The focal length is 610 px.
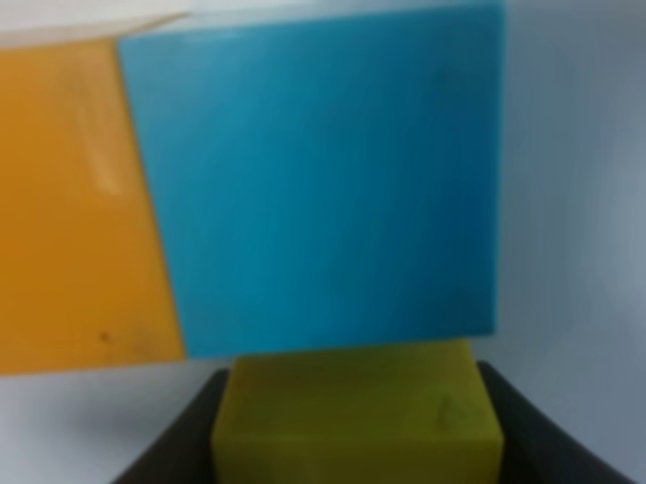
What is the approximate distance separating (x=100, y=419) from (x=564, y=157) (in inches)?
3.75

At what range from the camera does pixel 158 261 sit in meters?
0.076

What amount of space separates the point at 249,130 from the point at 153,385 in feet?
0.257

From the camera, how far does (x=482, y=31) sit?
6.7 centimetres

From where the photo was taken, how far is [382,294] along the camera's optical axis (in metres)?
0.079

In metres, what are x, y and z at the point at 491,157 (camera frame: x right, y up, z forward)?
(0.020, 0.011, 0.073)

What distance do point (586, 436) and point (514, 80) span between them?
6.4 cm

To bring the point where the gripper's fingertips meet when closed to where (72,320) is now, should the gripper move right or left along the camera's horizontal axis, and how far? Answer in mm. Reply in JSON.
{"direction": "left", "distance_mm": 37}

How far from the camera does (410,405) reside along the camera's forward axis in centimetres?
9.7

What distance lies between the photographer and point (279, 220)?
74 mm

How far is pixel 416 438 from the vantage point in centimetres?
9.2

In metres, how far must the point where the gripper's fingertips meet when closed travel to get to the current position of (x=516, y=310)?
0.041

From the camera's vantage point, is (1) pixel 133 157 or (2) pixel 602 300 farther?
(2) pixel 602 300

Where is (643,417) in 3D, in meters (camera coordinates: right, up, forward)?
(0.048, -0.026, 0.091)

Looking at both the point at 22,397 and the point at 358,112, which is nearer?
the point at 358,112

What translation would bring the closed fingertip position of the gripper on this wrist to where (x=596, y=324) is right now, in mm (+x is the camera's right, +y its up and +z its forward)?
(54, 14, 11)

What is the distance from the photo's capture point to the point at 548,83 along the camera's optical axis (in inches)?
4.32

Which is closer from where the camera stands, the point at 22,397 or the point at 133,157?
the point at 133,157

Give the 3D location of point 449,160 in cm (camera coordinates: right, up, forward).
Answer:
(1.5, 1.0, 7.3)

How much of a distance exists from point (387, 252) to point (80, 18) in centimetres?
6.8

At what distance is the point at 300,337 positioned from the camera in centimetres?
8.1

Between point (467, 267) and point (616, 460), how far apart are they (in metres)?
0.045

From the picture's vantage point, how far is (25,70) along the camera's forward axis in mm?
67

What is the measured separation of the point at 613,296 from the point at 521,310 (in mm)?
19
